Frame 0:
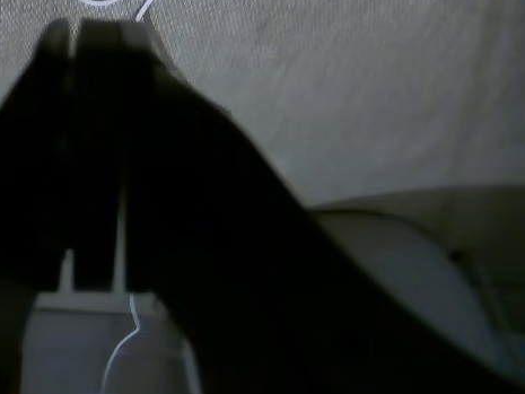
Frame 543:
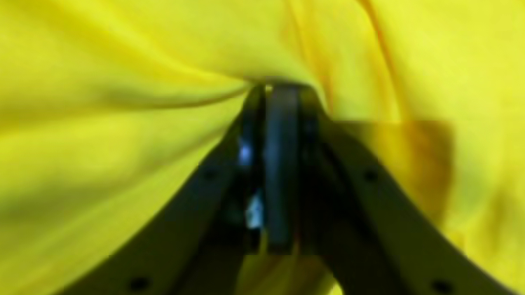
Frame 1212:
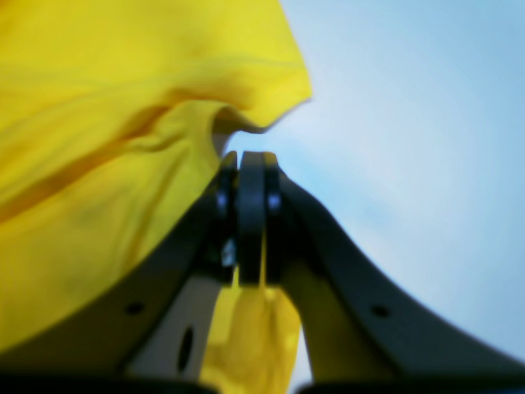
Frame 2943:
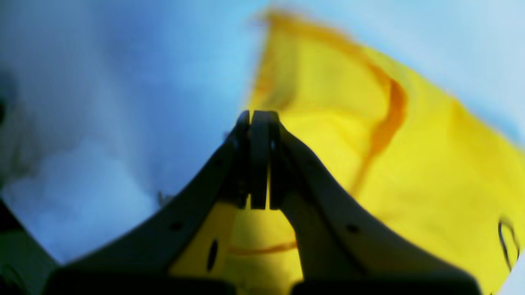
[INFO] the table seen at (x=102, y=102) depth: 0.24 m.
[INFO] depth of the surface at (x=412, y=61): 0.18 m.
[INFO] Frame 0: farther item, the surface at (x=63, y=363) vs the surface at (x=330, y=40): The surface at (x=63, y=363).
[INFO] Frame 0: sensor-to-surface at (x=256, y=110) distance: 1.01 m.
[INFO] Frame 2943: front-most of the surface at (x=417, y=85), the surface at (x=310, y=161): The surface at (x=310, y=161).
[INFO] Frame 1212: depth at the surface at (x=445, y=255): 0.19 m.
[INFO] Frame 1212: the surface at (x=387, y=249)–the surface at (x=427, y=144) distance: 0.07 m.
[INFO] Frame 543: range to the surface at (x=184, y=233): 0.07 m.
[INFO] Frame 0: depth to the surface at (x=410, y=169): 1.24 m.
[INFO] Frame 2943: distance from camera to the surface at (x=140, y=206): 0.24 m.
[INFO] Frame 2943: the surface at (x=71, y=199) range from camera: 0.26 m.
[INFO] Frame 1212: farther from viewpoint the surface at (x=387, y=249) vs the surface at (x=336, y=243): The surface at (x=387, y=249).
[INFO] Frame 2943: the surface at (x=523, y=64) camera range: 0.17 m.
